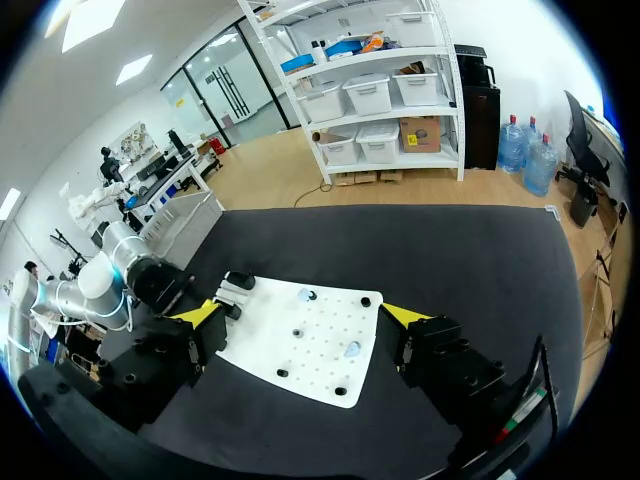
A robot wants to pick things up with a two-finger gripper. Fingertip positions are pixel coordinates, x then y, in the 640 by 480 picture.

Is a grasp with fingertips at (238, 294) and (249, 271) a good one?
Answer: Yes

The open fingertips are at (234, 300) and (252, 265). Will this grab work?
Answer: Yes

